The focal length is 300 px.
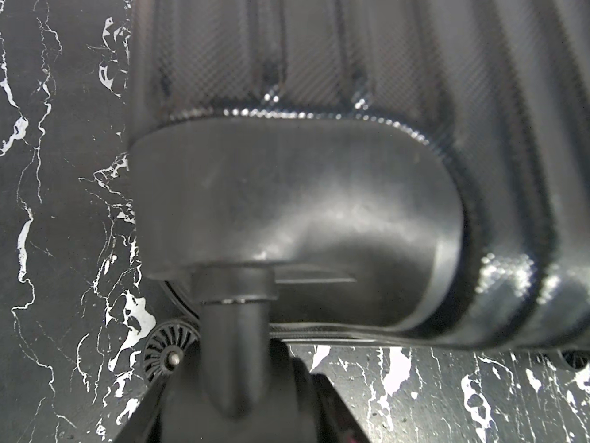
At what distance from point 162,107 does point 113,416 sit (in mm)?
248

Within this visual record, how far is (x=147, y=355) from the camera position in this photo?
223 mm

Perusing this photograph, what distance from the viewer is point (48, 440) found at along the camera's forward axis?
0.625 feet

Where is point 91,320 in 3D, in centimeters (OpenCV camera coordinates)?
(-16.5, 7.6, 21.6)

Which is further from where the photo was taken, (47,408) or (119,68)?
(119,68)

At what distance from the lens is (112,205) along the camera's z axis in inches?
9.47

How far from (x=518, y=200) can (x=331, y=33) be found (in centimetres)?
5.1

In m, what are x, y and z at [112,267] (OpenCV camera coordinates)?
(-0.156, 0.037, 0.230)

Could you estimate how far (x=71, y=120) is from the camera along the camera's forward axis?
244mm

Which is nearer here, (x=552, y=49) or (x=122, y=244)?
(x=552, y=49)

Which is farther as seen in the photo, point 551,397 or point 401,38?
point 551,397

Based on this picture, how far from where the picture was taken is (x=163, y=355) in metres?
0.225

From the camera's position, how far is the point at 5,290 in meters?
0.200

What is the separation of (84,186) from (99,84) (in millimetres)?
98

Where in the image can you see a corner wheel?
[169, 351]

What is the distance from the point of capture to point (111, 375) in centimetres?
21.3

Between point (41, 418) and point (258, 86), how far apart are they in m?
0.277

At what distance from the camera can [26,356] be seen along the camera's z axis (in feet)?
0.645
